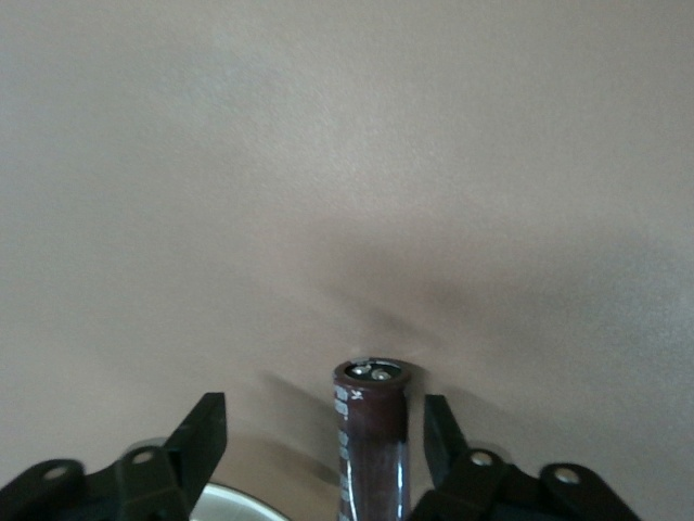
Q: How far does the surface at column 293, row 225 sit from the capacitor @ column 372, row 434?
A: The capacitor @ column 372, row 434 and the surface at column 293, row 225 are 85mm apart.
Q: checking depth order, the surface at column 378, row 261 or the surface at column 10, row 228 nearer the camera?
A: Of the surface at column 378, row 261 and the surface at column 10, row 228, nearest the camera position is the surface at column 378, row 261.
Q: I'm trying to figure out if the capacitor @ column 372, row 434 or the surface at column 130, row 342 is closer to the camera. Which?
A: Of the capacitor @ column 372, row 434 and the surface at column 130, row 342, the shallower in depth is the capacitor @ column 372, row 434.
